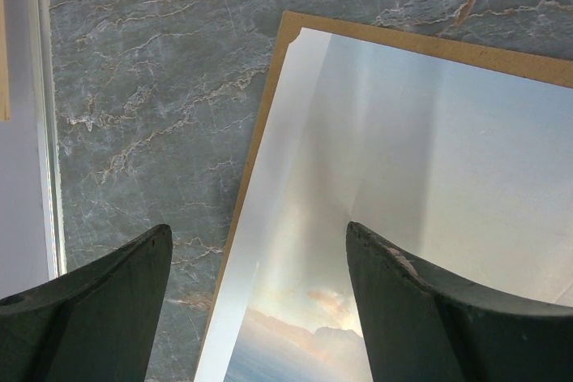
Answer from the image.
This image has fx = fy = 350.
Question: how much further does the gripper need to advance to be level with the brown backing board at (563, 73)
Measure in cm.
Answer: 2.6 centimetres

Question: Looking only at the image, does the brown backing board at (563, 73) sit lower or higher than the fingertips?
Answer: Higher

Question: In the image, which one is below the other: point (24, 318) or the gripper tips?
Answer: Point (24, 318)

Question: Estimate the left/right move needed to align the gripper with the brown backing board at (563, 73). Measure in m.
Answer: Right 0.106 metres

